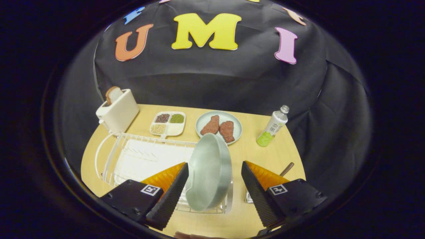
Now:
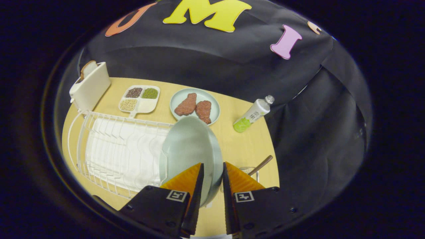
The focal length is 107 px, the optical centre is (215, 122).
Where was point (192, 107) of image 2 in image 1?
[215, 128]
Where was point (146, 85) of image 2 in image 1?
[172, 111]
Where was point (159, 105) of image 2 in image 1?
[186, 128]
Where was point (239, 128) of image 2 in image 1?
[262, 142]
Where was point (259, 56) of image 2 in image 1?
[269, 68]
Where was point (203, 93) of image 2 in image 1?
[225, 114]
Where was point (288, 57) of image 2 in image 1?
[294, 61]
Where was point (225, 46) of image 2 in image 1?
[235, 66]
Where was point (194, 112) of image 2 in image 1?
[218, 132]
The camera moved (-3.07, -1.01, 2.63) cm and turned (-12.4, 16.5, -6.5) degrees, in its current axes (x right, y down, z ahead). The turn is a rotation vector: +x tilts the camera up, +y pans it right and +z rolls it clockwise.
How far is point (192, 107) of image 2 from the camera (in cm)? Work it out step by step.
In image 1: (215, 128)
Lens distortion: small
With the camera's turn undone = (215, 128) rotated by (12.4, -16.5, 6.5) degrees = (184, 102)
Parallax in x = 184 − 192 = -8 px, too small to triangulate
Depth by eye ≈ 40.9 cm
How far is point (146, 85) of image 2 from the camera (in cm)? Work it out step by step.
In image 1: (172, 111)
Lens distortion: too large to triangulate
Depth by eye ≈ 41.6 cm
